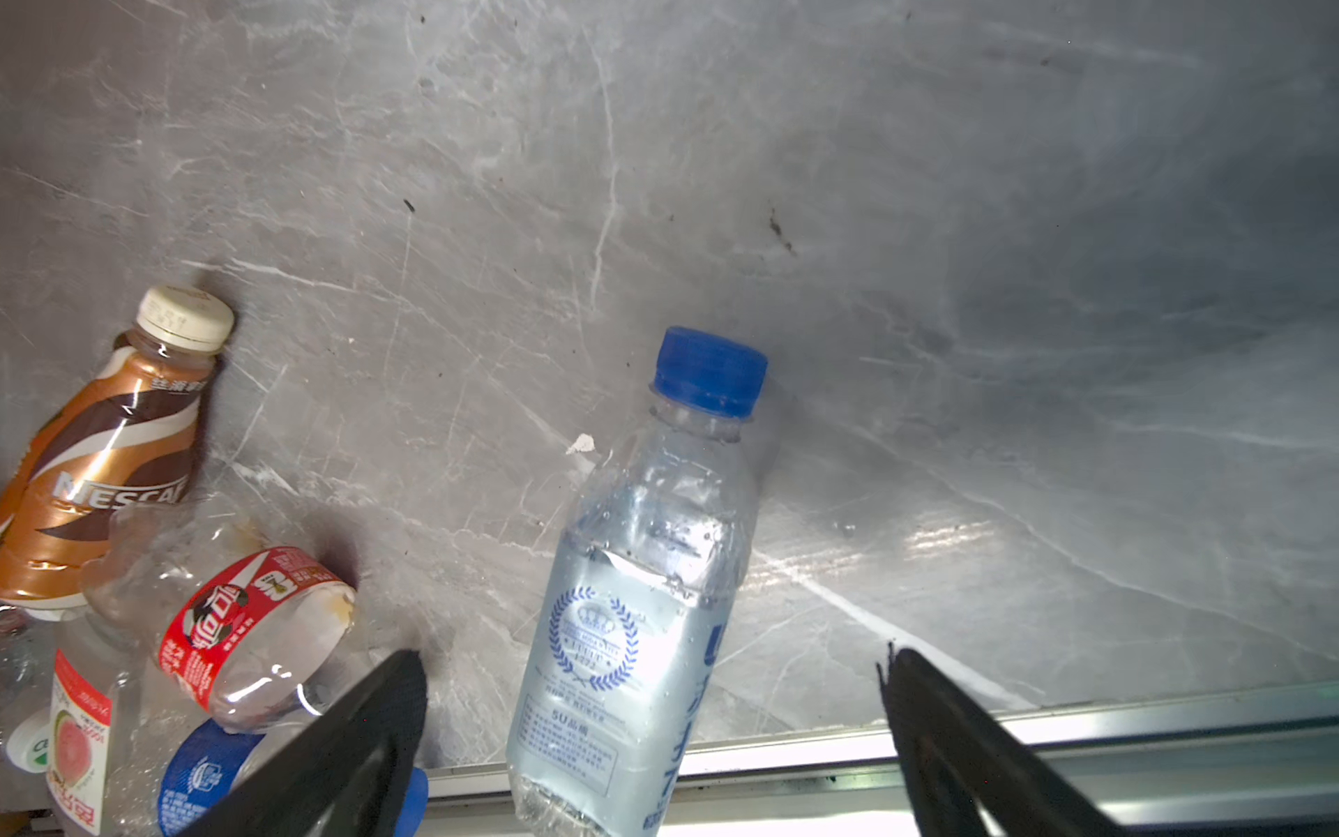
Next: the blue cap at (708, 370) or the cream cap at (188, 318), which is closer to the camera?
That's the blue cap.
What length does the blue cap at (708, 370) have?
Approximately 3.0 cm.
